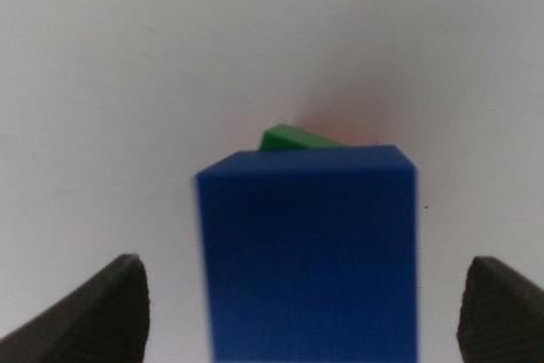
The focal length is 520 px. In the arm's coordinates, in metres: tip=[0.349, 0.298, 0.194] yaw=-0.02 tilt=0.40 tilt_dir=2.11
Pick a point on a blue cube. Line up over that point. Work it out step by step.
Blue cube: at (307, 211)
Spot straight below the gripper: (318, 269)
Gap right in the image ~ -0.003 m
Gap up in the image ~ 0.016 m
Image right, in the arm's axes = (cos(yaw), sin(yaw)) = (cos(-0.02), sin(-0.02)) = (1.000, -0.020)
Image up, in the arm's axes = (-sin(yaw), cos(yaw)) = (0.020, 1.000)
Move = gap right * image right + gap up * image up = -0.003 * (1.000, -0.020) + 0.016 * (0.020, 1.000) = (-0.003, 0.016) m
Target = tip + move = (0.349, 0.298) + (-0.003, 0.016) = (0.346, 0.314) m
Distance to move = sqrt((-0.003)**2 + 0.016**2) = 0.016 m
Lined up already (within 0.02 m)? 0.016 < 0.02, so yes
